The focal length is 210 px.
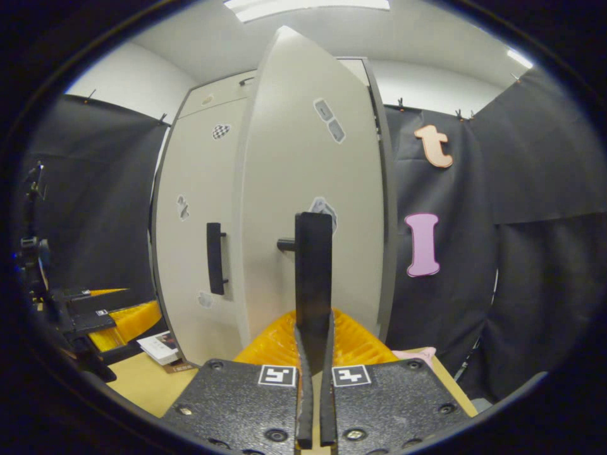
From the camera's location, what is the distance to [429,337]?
728 mm

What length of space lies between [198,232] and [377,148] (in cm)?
36.7

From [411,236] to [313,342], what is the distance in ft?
2.664

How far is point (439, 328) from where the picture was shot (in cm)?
71.9

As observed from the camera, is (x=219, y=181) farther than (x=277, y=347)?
Yes

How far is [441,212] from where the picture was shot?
29.08 inches

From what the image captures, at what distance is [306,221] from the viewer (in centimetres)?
11.2

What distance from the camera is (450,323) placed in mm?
704

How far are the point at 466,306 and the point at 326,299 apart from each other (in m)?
1.037

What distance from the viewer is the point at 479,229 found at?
26.51 inches

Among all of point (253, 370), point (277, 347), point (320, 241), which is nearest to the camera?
point (253, 370)

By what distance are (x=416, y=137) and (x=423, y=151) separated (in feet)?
0.298

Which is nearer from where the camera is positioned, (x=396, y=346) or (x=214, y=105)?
(x=214, y=105)

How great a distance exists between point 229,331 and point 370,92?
62.5 cm

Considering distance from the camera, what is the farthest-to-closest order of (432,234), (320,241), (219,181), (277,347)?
(432,234) → (219,181) → (320,241) → (277,347)

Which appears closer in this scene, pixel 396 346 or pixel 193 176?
pixel 193 176

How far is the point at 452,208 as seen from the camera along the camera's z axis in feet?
2.370

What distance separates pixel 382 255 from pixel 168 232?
1.417 ft

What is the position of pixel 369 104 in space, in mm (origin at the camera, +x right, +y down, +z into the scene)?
(118, -259, 295)

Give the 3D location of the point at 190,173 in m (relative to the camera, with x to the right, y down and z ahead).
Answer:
(-0.244, -0.132, 0.372)

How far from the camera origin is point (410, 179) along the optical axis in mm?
785

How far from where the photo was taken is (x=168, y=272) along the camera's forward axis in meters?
0.380

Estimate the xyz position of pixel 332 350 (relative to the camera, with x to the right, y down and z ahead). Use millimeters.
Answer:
(14, 68, 82)
